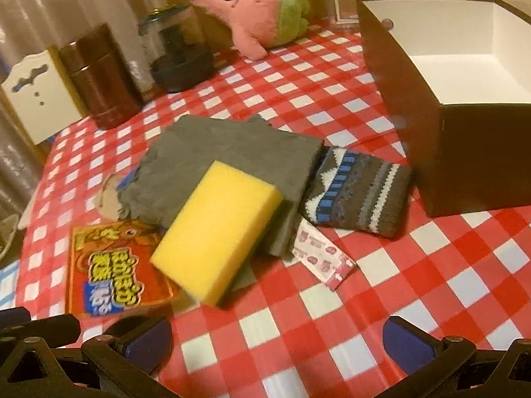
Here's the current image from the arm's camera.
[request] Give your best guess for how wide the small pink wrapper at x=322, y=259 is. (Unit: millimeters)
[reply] approximately 30 millimeters
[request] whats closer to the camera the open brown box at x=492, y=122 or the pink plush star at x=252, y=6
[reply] the open brown box
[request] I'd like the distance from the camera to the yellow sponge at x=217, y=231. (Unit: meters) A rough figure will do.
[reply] approximately 0.26 meters
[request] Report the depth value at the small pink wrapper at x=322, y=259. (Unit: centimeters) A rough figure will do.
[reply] approximately 26 centimeters
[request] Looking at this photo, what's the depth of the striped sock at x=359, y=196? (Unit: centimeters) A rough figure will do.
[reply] approximately 27 centimeters
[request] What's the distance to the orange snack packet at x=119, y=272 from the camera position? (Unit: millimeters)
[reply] approximately 274 millimeters
